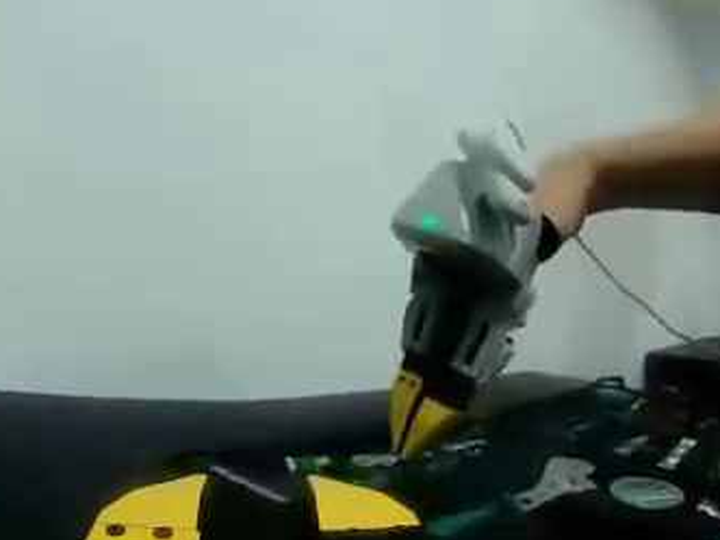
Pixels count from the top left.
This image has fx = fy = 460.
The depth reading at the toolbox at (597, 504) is 21.7 cm.
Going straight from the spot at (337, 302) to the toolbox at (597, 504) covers 43.6 cm.
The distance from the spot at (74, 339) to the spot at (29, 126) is 24.5 cm.
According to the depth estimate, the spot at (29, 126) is 38.5 cm from the camera.
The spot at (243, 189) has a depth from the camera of 52.9 cm.
